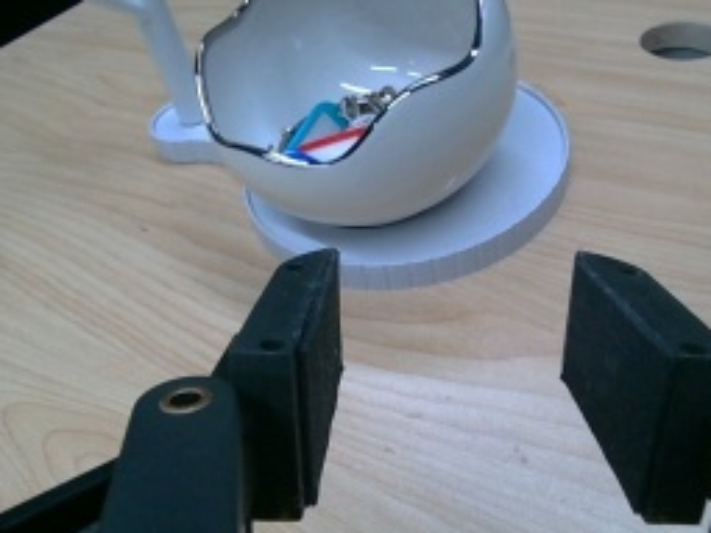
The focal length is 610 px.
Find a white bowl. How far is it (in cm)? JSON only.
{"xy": [361, 20], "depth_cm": 30.6}
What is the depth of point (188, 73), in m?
0.351
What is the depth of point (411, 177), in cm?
23.0
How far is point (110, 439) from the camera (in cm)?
23.7
